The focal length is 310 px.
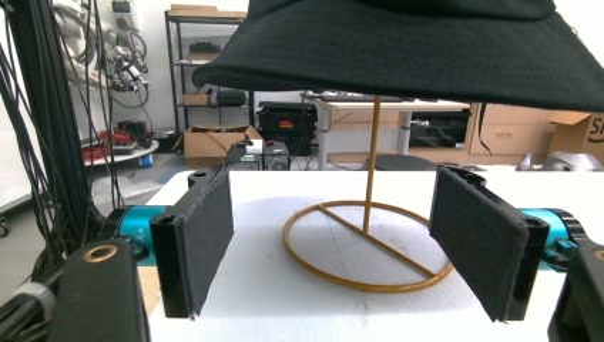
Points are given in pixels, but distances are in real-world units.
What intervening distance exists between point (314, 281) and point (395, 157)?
130.2cm

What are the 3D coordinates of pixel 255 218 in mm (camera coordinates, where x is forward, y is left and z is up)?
(341, 51, -52)

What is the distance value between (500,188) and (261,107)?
2.54 m

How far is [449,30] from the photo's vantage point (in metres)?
0.15

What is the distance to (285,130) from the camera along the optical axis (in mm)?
2818

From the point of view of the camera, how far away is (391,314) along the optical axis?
207mm

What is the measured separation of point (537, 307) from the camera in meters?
0.22

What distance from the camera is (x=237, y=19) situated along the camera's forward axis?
2.72 m

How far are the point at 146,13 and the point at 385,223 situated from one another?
3.35m

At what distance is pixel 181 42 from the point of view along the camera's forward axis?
3023 millimetres

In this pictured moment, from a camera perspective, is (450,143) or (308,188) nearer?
(308,188)

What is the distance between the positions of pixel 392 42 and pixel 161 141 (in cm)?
311.5

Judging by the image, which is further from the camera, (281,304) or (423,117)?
(423,117)

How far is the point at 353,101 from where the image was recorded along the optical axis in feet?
5.17

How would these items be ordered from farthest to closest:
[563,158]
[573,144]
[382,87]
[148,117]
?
[148,117] > [573,144] > [563,158] > [382,87]

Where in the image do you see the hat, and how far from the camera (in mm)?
[398, 43], 145 mm

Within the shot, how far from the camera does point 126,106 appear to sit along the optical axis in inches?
115.47

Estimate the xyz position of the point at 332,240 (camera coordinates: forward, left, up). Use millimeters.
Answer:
(296, -29, -66)
